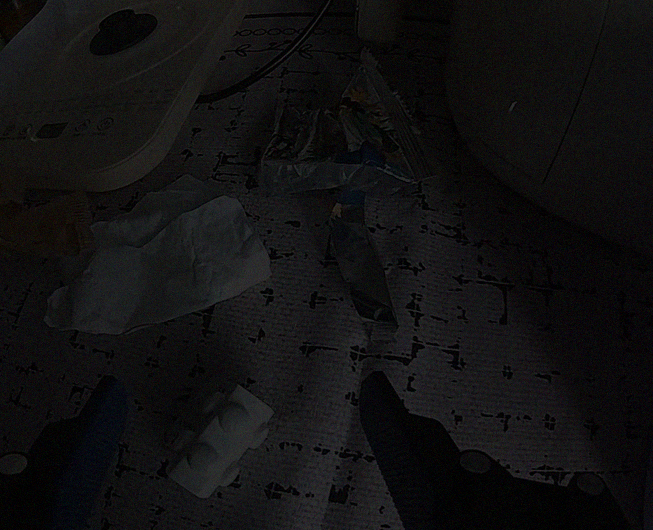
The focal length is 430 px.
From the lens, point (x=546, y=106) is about 14.9 cm away.
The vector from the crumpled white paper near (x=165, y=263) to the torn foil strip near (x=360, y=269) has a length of 8.7 cm.
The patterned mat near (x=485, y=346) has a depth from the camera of 17.1 cm.
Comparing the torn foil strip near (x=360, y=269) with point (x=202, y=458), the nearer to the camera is point (x=202, y=458).
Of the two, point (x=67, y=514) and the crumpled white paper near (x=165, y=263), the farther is the crumpled white paper near (x=165, y=263).
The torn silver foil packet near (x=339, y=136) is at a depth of 18.6 cm.
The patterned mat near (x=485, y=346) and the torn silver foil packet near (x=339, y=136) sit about 11.0 cm from each other.
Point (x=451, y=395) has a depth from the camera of 16.2 cm.
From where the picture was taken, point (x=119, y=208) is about 21.6 cm away.
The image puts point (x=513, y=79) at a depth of 15.4 cm.
